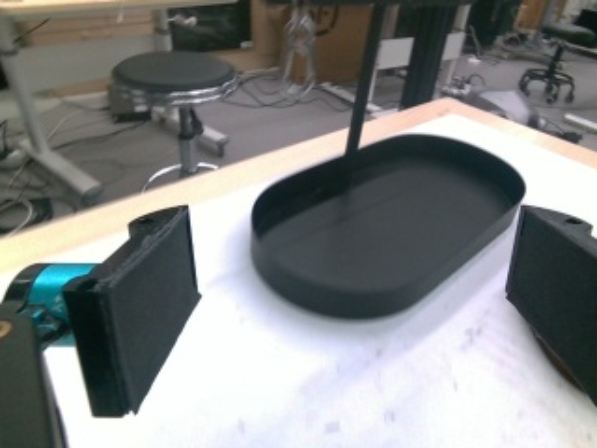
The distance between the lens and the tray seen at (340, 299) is 26.4 cm.
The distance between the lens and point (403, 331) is 27.2 cm.
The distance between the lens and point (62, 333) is 7.3 cm.
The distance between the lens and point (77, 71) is 149.7 cm.
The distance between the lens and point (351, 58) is 259.7 cm.
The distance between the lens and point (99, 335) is 6.7 cm.
